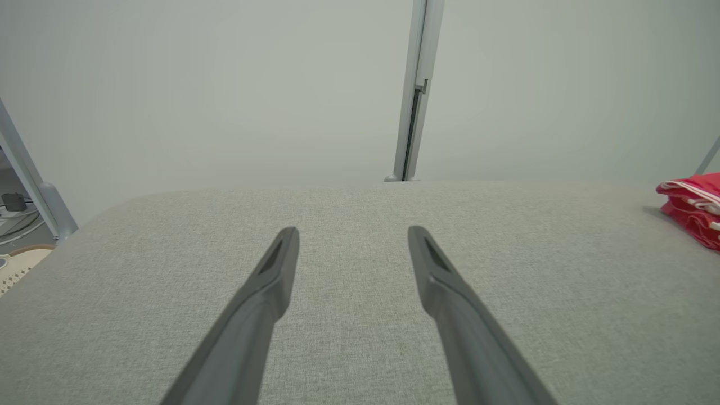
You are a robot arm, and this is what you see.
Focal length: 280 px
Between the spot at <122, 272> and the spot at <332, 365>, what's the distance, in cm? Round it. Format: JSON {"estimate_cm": 24}
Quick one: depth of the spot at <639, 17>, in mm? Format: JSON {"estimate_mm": 646}
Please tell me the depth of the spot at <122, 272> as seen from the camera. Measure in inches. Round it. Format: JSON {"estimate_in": 11}
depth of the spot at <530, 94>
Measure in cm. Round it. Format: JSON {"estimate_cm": 73}
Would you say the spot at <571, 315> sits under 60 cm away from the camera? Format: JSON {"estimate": true}
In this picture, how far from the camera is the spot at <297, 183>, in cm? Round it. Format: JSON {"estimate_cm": 79}
